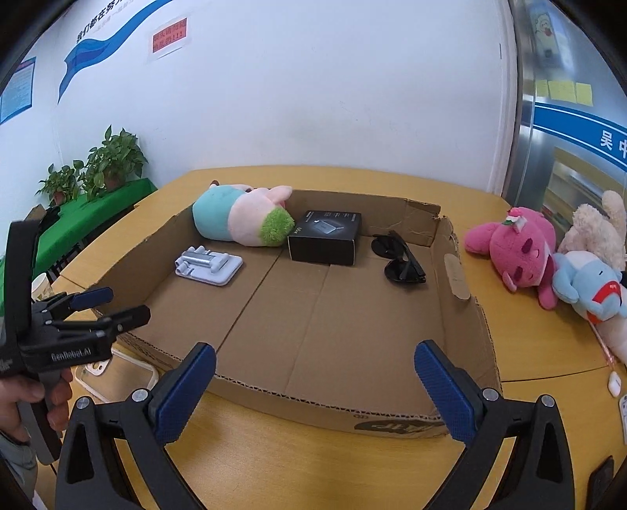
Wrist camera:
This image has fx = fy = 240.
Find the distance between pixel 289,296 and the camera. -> 318 mm
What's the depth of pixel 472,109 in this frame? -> 574 mm
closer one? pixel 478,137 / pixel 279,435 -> pixel 279,435
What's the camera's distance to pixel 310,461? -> 165 mm
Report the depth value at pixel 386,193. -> 634 mm
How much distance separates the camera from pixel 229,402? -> 208 mm
